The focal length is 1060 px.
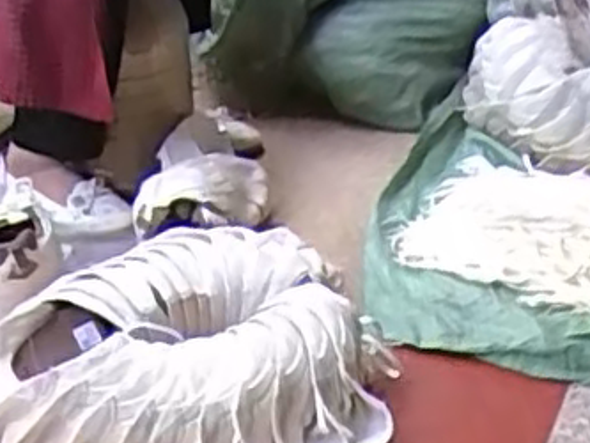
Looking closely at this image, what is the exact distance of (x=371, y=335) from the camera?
1.256m

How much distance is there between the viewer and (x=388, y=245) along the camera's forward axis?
1469 millimetres

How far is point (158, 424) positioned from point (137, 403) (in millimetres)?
31

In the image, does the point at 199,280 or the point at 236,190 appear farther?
the point at 236,190

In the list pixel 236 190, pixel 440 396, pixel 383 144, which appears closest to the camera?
pixel 440 396

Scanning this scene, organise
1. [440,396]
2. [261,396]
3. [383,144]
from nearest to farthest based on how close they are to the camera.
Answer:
[261,396]
[440,396]
[383,144]

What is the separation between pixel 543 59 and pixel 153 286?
0.657 metres

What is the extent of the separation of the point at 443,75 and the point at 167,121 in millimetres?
453

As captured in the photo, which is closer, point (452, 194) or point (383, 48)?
point (452, 194)

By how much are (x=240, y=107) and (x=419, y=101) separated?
1.305 ft

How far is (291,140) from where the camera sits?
1.841 meters

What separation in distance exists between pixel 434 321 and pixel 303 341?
230 millimetres

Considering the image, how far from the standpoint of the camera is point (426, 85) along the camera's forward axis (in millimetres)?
1756

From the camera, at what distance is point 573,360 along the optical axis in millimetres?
1269

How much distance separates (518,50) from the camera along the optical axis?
1576 millimetres

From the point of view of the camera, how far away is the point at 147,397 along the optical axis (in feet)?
3.576

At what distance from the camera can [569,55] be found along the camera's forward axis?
1497 mm

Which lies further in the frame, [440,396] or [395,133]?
[395,133]

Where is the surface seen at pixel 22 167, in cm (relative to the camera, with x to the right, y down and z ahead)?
(-43.6, -8.6, 171.5)

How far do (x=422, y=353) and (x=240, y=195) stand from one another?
40.0 centimetres

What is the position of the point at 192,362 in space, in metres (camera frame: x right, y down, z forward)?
(-0.110, 0.152, 1.140)

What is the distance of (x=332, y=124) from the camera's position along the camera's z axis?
6.108 feet

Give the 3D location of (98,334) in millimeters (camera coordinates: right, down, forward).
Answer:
(-232, 133, 1256)
